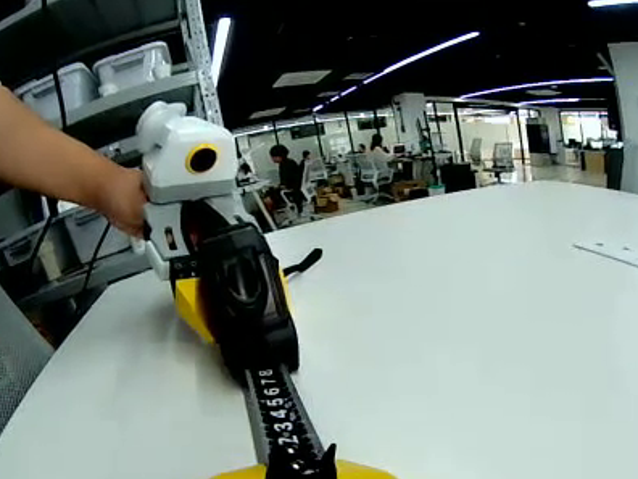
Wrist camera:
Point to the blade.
(277, 407)

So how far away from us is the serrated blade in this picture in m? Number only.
Serrated blade not visible

